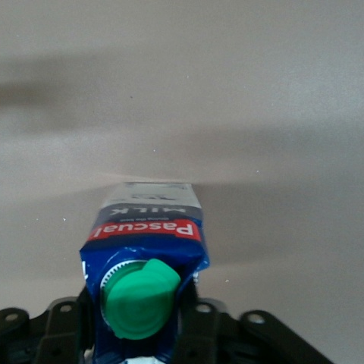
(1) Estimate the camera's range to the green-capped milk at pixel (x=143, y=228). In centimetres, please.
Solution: ~15.5 cm
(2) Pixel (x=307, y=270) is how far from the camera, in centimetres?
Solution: ~34.7 cm
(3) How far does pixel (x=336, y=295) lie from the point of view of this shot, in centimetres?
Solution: ~35.6 cm
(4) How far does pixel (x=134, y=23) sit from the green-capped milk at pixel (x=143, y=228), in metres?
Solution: ~0.224 m
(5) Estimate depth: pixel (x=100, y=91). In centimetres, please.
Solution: ~29.4 cm
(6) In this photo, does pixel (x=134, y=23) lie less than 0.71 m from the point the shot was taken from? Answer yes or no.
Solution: Yes
